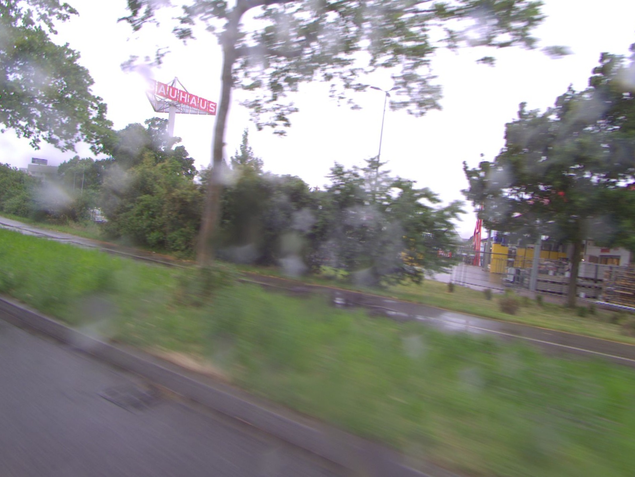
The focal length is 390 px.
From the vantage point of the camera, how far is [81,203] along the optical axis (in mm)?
28763

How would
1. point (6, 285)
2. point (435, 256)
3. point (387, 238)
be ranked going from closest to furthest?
1. point (6, 285)
2. point (435, 256)
3. point (387, 238)

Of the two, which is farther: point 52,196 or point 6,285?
point 52,196

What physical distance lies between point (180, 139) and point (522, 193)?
2613cm

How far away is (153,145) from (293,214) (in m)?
21.8

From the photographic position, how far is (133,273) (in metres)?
8.82

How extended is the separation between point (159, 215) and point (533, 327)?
15.8 m

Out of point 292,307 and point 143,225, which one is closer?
point 292,307

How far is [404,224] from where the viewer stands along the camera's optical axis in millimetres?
12105

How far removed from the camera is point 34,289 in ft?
20.5

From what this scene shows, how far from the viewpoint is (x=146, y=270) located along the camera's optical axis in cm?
932

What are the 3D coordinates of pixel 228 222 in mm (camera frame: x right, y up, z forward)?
(-3222, 561, 14456)

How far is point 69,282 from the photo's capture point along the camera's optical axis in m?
6.85

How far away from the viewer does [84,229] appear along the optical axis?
2527 centimetres

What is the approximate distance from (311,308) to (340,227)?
22.1 feet

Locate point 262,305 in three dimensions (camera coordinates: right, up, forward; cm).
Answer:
(-94, -111, 679)

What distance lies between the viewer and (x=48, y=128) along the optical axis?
15265mm

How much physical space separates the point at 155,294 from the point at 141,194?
584 inches

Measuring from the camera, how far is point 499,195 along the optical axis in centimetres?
1506

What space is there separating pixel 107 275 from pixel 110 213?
1564 centimetres

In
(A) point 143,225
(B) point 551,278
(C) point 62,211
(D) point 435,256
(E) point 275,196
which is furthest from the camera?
(C) point 62,211

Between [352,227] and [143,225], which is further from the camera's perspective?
[143,225]

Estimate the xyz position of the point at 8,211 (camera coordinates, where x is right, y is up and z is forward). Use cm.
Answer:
(-2518, 210, 3346)
